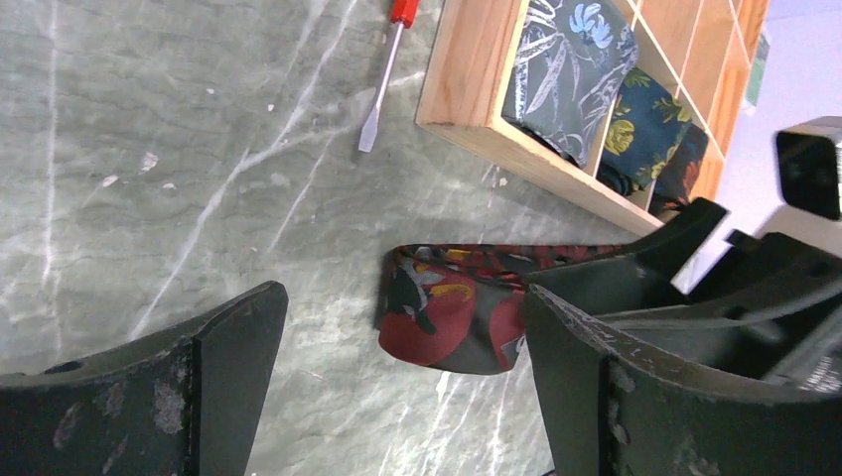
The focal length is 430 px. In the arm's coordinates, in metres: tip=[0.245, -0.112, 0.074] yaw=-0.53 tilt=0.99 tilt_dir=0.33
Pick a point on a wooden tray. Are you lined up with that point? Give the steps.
Wooden tray: pixel (670, 29)
Where the gripper would land, going straight down: (305, 257)
Gap right in the picture ~ 0.313 m
Gap up in the picture ~ 0.151 m
Picture right, in the arm's axes = (cos(yaw), sin(yaw)) = (cos(-0.53), sin(-0.53)) = (0.863, -0.506)
Picture up, in the arm's axes = (-sin(yaw), cos(yaw)) = (0.506, 0.863)
Move = gap right * picture right + gap up * picture up = 0.313 * (0.863, -0.506) + 0.151 * (0.506, 0.863) = (0.347, -0.028) m
Goal = tip + move = (0.245, -0.112) + (0.347, -0.028) = (0.592, -0.140) m
Length of the move = sqrt(0.347**2 + (-0.028)**2) = 0.348 m
Lined up (within 0.02 m)? 0.348 >= 0.02, so no
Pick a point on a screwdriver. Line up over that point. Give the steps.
Screwdriver: pixel (369, 131)
Where the gripper would land, going straight down: (305, 257)
Gap right in the picture ~ 0.025 m
Gap up in the picture ~ 0.056 m
Picture right, in the arm's axes = (cos(yaw), sin(yaw)) = (cos(-0.53), sin(-0.53)) = (0.863, -0.506)
Picture up, in the arm's axes = (-sin(yaw), cos(yaw)) = (0.506, 0.863)
Move = gap right * picture right + gap up * picture up = 0.025 * (0.863, -0.506) + 0.056 * (0.506, 0.863) = (0.050, 0.036) m
Goal = tip + move = (0.245, -0.112) + (0.050, 0.036) = (0.295, -0.076) m
Length of the move = sqrt(0.050**2 + 0.036**2) = 0.062 m
Lined up to begin with (within 0.02 m)? 0.062 >= 0.02, so no
